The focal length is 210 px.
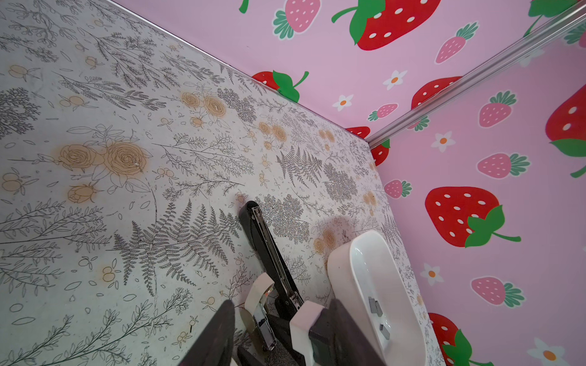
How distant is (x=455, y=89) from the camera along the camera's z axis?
2.250 feet

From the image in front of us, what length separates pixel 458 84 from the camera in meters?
0.679

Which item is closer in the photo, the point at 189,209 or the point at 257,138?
the point at 189,209

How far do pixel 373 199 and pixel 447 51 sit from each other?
0.410 m

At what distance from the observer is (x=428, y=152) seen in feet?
2.396

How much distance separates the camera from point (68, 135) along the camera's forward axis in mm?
212

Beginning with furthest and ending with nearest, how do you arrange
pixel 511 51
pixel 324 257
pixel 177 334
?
1. pixel 511 51
2. pixel 324 257
3. pixel 177 334

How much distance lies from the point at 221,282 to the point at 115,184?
16.3 cm

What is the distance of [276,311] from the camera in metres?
0.294

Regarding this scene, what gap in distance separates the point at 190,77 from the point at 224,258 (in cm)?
29.2

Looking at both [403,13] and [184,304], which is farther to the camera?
[403,13]

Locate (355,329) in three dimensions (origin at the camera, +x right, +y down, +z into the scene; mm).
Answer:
(22, 48, 72)

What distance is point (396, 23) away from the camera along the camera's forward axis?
0.479m

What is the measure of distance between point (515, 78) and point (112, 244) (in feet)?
3.100

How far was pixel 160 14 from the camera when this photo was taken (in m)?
0.359

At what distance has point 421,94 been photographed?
0.707m

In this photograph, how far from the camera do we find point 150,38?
13.13 inches

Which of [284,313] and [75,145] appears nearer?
[75,145]

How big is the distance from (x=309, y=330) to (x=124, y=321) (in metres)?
0.176

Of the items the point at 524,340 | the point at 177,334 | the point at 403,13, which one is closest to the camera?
the point at 177,334

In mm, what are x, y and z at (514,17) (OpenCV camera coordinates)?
(519, -362, 531)

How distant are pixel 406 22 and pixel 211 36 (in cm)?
42.1

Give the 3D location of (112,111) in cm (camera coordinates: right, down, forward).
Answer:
(-22.6, -8.4, 25.0)
